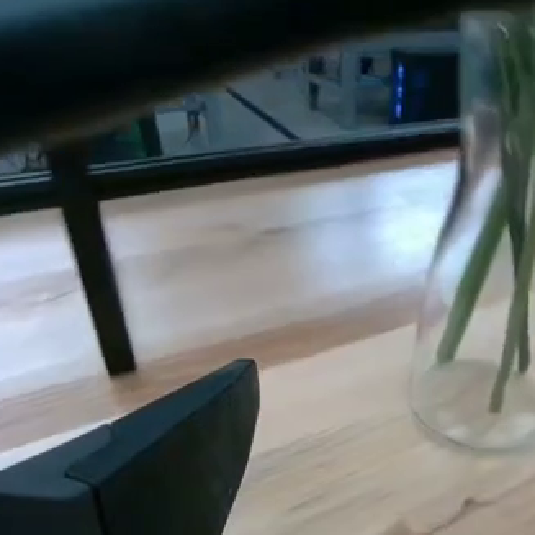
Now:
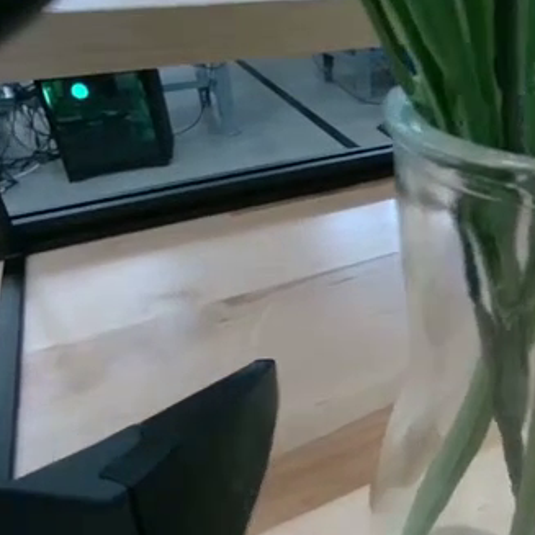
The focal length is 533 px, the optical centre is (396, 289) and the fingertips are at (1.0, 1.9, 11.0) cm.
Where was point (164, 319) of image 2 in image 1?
[214, 242]
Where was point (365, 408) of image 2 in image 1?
[354, 301]
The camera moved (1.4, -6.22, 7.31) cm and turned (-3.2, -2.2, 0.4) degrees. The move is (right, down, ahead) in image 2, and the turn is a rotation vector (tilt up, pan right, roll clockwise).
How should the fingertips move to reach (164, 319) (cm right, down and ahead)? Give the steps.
Match in image 1: (214, 242)
Lens distortion: small
Without the rotation = (214, 242) rotated by (3.2, 2.2, -0.4) degrees = (235, 214)
Shift in y = 214 - 319 = -105 px
Pixels from centre = 214 - 289 = -75 px
Depth = (focal length × move down - pixels from centre × move ahead) / shift = (533 × (-6.22) - (-75) × 7.31) / (-105) = (-3315.26 - (-548.25)) / (-105) = -2767.01 / (-105) = 26.4 cm
Right of the camera = (x - centre x) × depth / focal length = (164 - 396) × 26.4 / 533 = -11.5 cm
Down from the camera = (y - centre y) × depth / focal length = (319 - 289) × 26.4 / 533 = 1.5 cm
Offset = (right, down, depth) - fingertips = (-11.5, 1.5, 26.4) - (1.0, 1.9, 11.0) = (-12.5, -0.4, 15.4) cm
Between the fingers? no
